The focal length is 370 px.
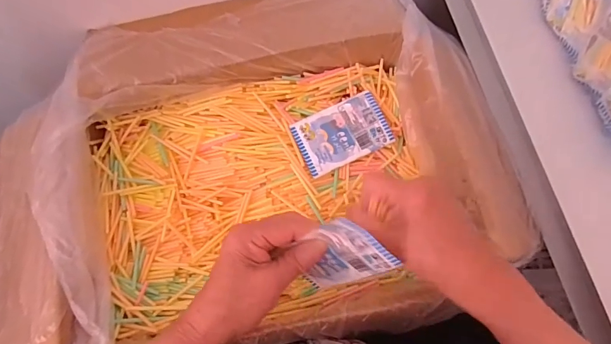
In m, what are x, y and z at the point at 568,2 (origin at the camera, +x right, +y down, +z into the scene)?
(0.269, -0.174, 0.379)

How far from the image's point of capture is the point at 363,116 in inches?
16.90

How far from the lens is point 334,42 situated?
39.8 cm

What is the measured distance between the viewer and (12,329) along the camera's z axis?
0.35m

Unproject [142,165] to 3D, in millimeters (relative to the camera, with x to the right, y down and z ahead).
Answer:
(-190, -8, 432)

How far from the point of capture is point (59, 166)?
35.8 cm

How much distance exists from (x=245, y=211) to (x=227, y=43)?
187 millimetres

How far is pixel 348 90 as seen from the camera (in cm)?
44.7

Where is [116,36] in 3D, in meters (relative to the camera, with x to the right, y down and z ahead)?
(-0.223, -0.159, 0.436)

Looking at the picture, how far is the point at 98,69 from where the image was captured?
0.39m

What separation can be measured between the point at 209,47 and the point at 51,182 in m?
0.21

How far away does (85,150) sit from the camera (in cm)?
38.0

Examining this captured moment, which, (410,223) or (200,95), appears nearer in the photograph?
(410,223)

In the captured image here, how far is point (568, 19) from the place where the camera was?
0.39m

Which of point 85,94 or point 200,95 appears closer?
point 85,94

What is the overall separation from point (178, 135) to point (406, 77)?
269 millimetres

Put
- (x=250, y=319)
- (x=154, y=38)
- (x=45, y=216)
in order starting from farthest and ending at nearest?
(x=154, y=38)
(x=45, y=216)
(x=250, y=319)

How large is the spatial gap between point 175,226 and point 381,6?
33.5 centimetres

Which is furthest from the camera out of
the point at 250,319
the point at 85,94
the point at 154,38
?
the point at 154,38

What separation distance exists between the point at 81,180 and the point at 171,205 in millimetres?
91

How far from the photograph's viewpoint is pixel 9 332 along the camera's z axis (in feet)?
1.15

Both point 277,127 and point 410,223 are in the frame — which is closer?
point 410,223

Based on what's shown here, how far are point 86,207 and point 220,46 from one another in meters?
0.21
